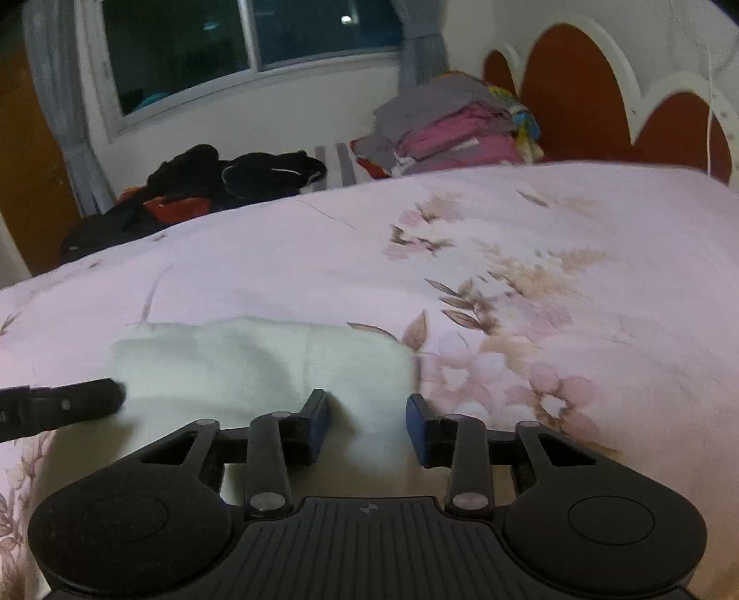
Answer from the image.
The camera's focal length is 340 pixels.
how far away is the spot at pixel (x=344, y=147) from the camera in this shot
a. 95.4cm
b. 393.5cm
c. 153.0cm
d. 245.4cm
c
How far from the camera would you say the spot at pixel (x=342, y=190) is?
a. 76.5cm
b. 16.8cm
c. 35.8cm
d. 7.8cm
c
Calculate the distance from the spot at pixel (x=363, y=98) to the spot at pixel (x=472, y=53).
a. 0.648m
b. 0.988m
a
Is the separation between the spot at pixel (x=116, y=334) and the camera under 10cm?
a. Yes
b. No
b
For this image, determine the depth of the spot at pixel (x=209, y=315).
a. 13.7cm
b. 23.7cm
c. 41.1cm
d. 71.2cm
b
